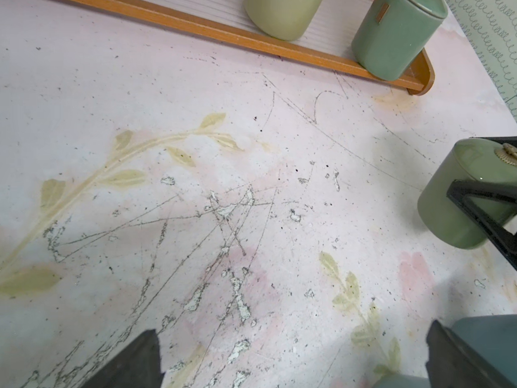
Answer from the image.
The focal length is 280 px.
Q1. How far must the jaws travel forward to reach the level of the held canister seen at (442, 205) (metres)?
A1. ~0.165 metres

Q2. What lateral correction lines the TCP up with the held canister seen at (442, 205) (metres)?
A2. 0.138 metres right

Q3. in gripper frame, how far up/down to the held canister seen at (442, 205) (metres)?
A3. 0.044 metres down

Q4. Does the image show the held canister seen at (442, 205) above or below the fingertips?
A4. above

